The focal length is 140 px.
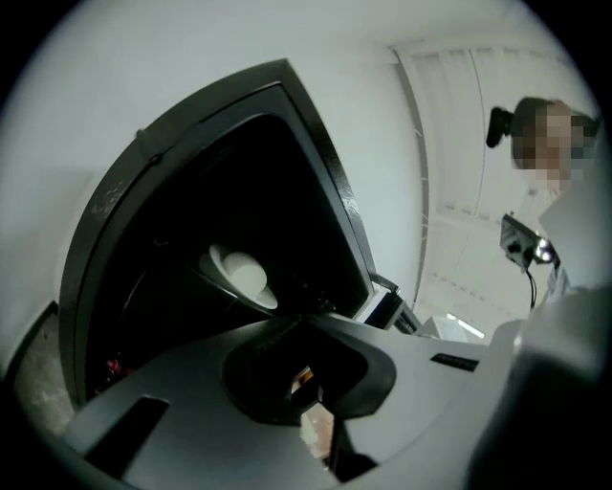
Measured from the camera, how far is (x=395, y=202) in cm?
107.3

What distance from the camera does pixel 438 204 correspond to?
1.40m

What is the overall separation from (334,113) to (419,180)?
1.28 metres

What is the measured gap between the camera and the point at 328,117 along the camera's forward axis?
1.782 feet

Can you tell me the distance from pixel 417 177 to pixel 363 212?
37.52 inches

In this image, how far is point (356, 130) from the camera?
2.128 ft

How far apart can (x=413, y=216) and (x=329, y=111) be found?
1.41 metres

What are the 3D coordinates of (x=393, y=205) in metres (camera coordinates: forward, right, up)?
(1.067, 0.721, 0.325)

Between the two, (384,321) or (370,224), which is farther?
(370,224)

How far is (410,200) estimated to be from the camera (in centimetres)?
122.8

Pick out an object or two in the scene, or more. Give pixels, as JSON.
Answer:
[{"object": "white plate", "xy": [267, 298]}]

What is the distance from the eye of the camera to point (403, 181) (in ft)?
3.45

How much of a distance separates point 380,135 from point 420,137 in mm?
782

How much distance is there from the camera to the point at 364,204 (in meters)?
0.87

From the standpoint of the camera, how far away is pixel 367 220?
0.94 meters

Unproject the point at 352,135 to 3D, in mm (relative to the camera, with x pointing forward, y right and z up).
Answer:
(649, 249, 585)
